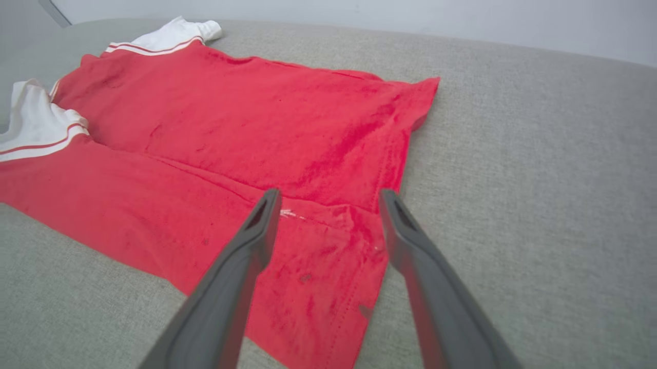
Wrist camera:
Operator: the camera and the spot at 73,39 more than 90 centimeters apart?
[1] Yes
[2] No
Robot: 2
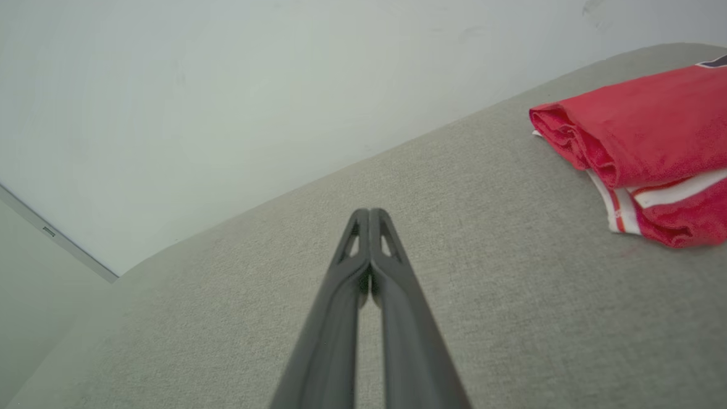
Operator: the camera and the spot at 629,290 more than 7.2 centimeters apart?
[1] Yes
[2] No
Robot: 1
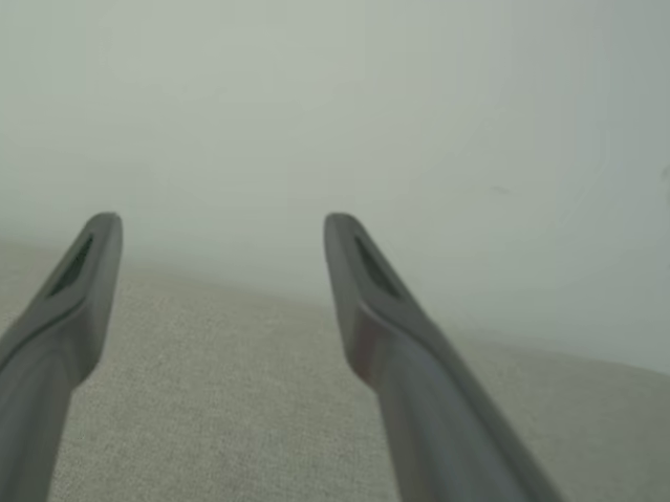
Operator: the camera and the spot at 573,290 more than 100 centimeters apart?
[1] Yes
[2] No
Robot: 2
